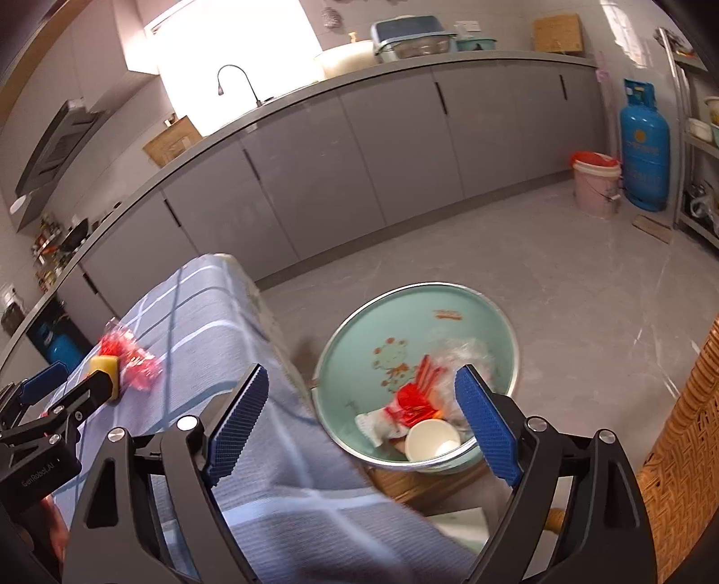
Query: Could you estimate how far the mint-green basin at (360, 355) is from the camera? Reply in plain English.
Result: Somewhere near 36.9cm.
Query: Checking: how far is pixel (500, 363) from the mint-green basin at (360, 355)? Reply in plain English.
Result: About 18.3cm, straight-line.
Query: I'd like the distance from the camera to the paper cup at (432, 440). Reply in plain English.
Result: It's roughly 29.0cm from the lens.
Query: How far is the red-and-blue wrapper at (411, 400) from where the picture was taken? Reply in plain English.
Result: Roughly 35.2cm from the viewpoint.
